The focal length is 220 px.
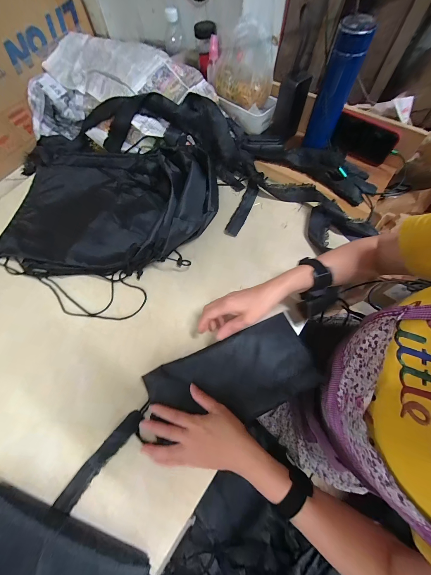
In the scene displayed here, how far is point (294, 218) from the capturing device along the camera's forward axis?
0.508 meters

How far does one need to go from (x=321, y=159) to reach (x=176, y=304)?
0.489 metres

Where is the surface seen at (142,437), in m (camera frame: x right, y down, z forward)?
(-0.114, 0.235, 0.349)

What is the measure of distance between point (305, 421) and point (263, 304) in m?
0.269

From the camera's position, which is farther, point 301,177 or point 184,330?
point 301,177

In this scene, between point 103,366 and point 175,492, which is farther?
point 103,366

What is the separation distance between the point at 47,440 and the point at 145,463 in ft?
0.546

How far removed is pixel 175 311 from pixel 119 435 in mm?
220

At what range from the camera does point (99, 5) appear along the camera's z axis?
1.796ft

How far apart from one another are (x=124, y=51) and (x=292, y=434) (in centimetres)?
91.4

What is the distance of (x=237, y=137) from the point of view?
21.21 inches

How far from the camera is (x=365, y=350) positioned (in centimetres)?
26.2

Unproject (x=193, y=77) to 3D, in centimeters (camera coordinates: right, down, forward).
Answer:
(-5.4, -50.4, 53.6)

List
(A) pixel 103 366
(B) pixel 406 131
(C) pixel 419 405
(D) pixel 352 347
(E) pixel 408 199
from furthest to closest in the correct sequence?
(E) pixel 408 199 → (B) pixel 406 131 → (A) pixel 103 366 → (D) pixel 352 347 → (C) pixel 419 405

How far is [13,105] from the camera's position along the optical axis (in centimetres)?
55.2

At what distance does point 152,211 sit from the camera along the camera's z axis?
51.1 centimetres

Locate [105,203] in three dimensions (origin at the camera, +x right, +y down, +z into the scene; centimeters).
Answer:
(-25.7, -19.4, 52.0)

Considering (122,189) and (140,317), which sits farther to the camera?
(122,189)

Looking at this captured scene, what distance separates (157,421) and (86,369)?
161mm

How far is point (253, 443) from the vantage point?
32.2 cm

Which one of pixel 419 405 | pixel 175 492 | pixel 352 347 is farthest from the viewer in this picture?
pixel 175 492

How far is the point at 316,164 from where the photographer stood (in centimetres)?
53.9

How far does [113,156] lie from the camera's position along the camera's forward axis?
551 millimetres
